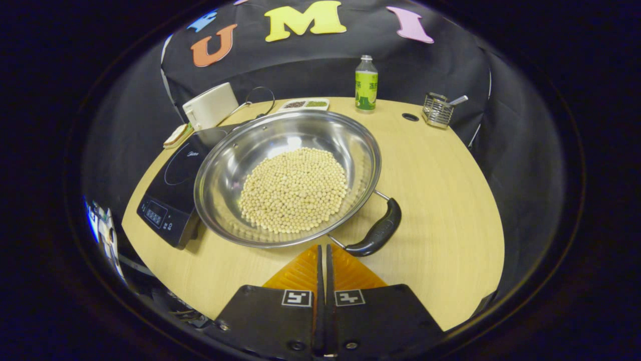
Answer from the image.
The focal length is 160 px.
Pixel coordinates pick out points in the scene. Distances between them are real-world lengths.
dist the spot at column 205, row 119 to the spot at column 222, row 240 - 50.2 cm.
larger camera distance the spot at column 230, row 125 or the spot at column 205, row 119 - The spot at column 205, row 119.
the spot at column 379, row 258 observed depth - 17.3 cm.
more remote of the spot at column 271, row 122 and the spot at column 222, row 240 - The spot at column 271, row 122.
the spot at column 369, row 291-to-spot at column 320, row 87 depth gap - 54.5 cm.
